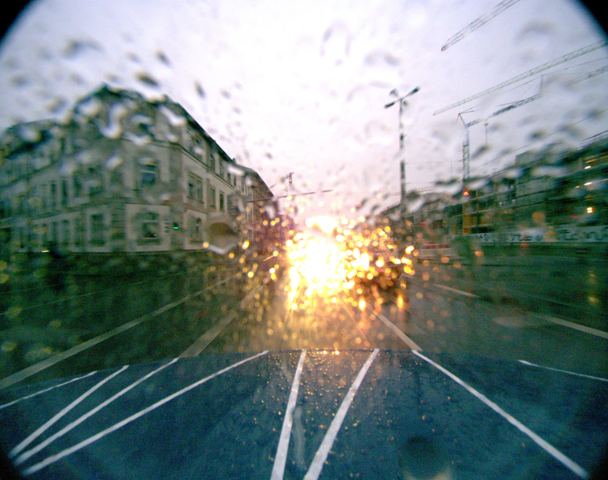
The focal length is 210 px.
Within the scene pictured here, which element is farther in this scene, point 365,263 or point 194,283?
point 194,283

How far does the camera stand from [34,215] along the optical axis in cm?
2282

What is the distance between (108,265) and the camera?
49.4 feet

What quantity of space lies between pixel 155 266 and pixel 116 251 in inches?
98.0

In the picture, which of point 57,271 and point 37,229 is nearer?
point 57,271

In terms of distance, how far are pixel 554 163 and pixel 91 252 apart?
6958cm

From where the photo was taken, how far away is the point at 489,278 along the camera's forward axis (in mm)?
12126

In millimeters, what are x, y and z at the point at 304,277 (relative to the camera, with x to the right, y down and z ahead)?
(-68, 2620, 15737)

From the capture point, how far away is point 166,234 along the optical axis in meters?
14.2

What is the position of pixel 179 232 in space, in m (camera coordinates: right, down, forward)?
(-9.69, -0.77, 16.39)

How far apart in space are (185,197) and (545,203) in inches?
2393

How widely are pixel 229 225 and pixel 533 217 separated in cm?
5815

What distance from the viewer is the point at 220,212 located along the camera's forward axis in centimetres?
2444

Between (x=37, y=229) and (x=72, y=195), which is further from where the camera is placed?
(x=37, y=229)

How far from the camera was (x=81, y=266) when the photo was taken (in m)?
16.8

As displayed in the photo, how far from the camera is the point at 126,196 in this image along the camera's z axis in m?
14.9

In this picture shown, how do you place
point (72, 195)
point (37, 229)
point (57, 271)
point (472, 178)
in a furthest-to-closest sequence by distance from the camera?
point (472, 178) → point (37, 229) → point (72, 195) → point (57, 271)

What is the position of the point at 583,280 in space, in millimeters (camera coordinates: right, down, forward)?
(14397, 1978, 11049)

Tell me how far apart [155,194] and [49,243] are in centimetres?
1442

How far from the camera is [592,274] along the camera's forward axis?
29.5 ft

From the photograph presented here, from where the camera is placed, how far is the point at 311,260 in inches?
673

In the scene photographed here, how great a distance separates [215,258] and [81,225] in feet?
35.6

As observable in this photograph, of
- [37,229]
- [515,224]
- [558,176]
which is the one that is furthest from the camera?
[515,224]
